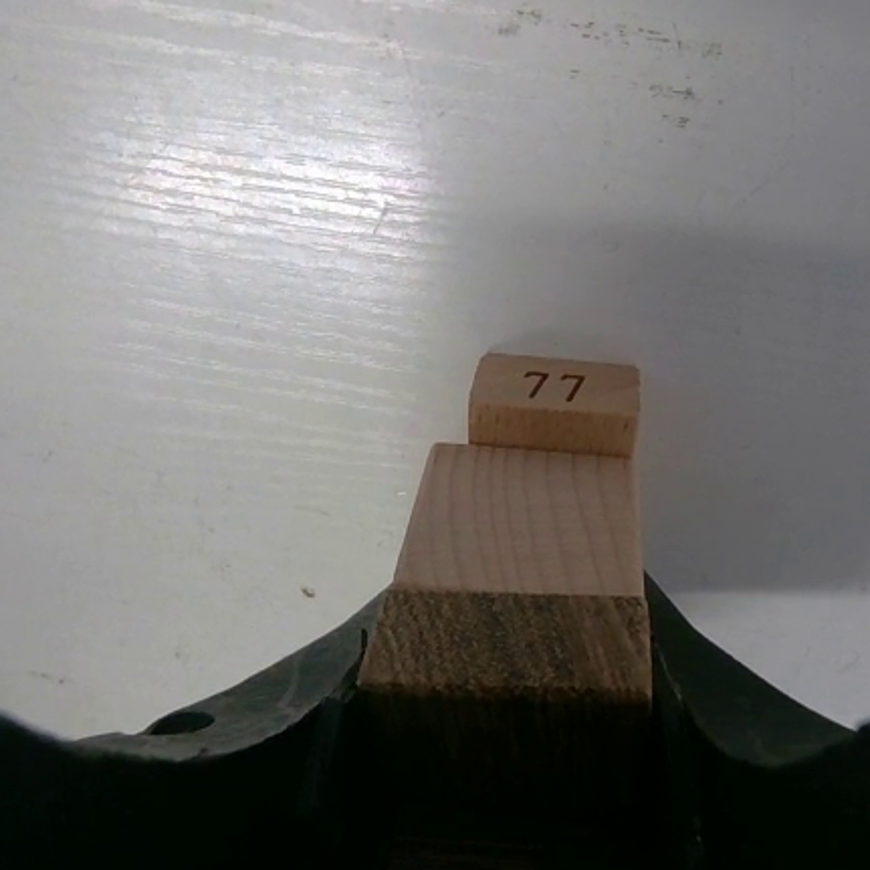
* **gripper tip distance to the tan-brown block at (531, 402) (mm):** 48
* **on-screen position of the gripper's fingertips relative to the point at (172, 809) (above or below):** above
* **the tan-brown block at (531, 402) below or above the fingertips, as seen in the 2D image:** above
